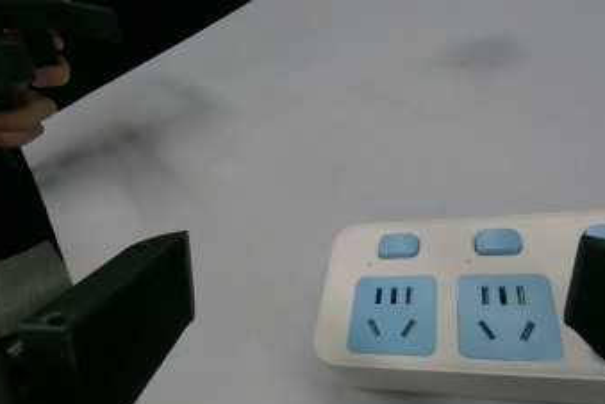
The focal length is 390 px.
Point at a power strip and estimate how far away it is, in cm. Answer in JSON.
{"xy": [439, 324], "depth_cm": 14.6}
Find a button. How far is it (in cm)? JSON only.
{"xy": [498, 242], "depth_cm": 16.1}
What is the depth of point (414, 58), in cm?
33.4
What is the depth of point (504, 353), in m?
0.133
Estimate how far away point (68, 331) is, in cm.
5.5
